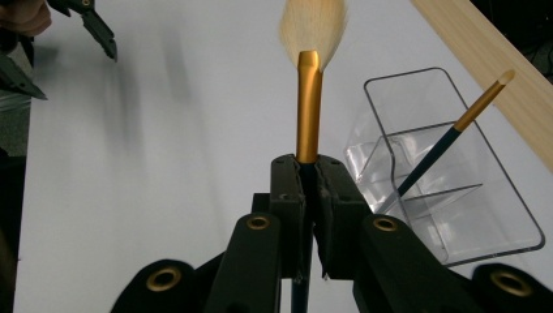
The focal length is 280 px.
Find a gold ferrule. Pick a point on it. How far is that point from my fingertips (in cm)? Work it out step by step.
Where the fingertips would meet: at (298, 173), depth ≈ 11.2 cm
Gold ferrule: at (309, 74), depth ≈ 9.0 cm
Ahead = object depth - fingertip depth = 9.0 - 11.2 = -2.2 cm
Right of the fingertips ≈ 0.2 cm
Down from the fingertips ≈ -3.2 cm
Total distance = √(ahead² + right² + down²) = √((-2.2)² + 0.2² + (-3.2)²) = 3.9 cm
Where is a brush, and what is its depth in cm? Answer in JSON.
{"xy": [491, 94], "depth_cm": 17.0}
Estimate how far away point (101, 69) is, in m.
0.364
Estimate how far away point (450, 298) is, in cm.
4.8
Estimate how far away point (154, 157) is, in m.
0.304
